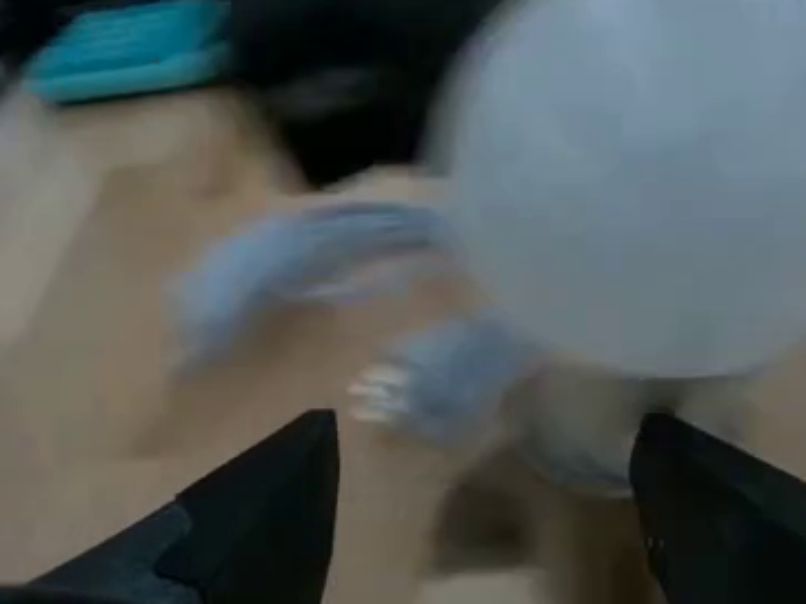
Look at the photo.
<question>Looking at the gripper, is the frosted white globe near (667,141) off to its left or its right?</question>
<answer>Right.</answer>
